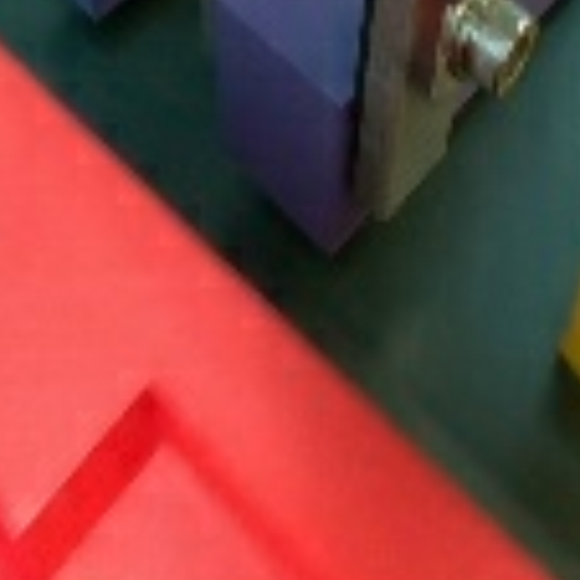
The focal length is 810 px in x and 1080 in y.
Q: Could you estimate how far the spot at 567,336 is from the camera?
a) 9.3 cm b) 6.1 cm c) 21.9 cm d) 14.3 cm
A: d
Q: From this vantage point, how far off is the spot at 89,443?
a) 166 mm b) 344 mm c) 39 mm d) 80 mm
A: d
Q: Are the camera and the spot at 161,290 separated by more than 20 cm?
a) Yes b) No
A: b
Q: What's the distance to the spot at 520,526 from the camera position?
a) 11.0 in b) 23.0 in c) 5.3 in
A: c
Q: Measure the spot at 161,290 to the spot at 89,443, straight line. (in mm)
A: 15 mm
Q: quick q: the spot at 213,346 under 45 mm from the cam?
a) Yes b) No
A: b
